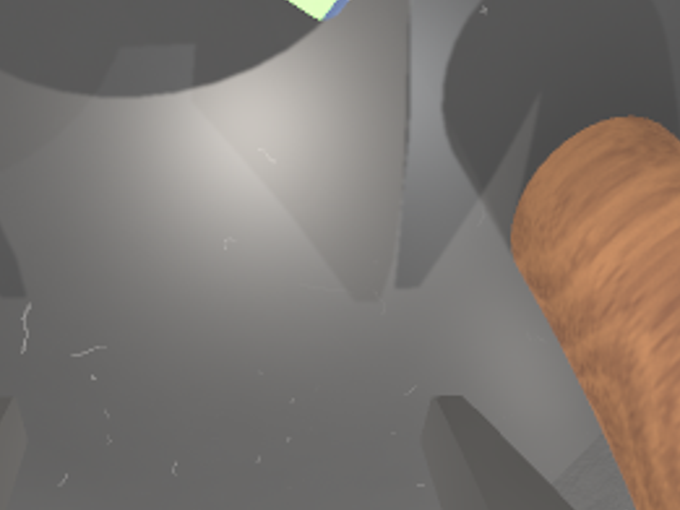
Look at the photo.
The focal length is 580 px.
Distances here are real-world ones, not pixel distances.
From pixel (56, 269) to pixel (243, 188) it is 4 centimetres.
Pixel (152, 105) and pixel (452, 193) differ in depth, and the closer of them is pixel (152, 105).
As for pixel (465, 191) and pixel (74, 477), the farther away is pixel (74, 477).
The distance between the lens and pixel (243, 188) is 11 centimetres.
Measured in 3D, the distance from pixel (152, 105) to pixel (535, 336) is 12 centimetres.
